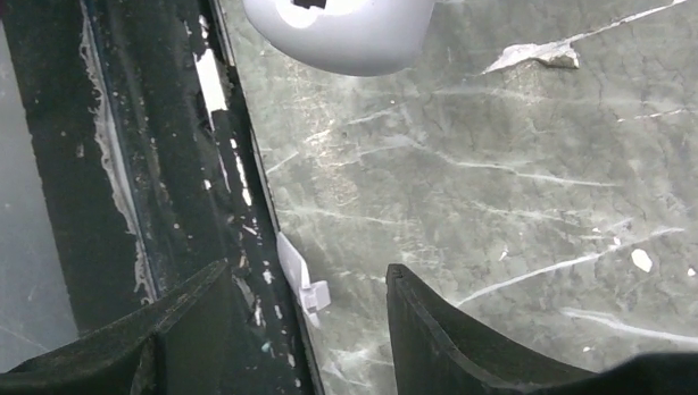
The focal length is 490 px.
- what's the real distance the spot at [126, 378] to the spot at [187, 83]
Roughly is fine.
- 19 centimeters
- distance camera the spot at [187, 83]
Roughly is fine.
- 23 centimeters
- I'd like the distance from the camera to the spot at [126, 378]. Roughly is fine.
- 7 centimeters
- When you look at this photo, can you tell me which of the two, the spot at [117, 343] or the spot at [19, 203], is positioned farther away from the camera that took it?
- the spot at [19, 203]
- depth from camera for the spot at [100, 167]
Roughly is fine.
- 24 centimeters
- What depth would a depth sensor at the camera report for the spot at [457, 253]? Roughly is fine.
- 20 centimeters
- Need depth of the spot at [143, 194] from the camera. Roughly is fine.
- 24 centimeters
